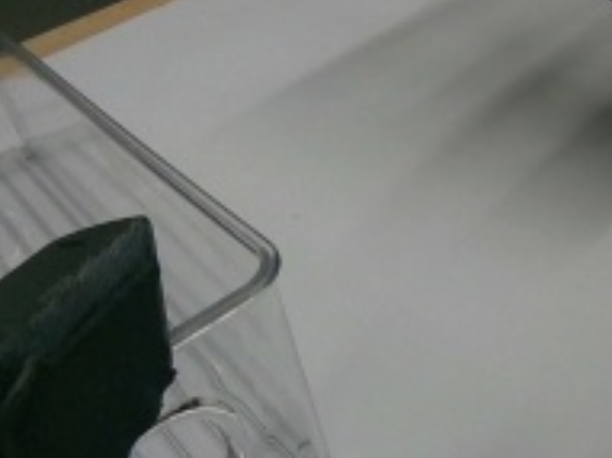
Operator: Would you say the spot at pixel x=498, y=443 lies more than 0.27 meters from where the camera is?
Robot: Nope.
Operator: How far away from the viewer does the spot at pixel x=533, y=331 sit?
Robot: Approximately 0.198 meters.
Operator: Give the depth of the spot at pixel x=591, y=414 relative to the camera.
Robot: Approximately 0.171 meters.
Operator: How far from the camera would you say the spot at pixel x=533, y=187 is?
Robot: Approximately 0.252 meters.
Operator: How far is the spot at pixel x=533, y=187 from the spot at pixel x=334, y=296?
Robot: Approximately 0.087 meters.
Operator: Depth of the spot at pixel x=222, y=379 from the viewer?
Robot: Approximately 0.131 meters.
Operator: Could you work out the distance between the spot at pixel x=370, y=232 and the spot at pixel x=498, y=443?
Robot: Approximately 0.100 meters.
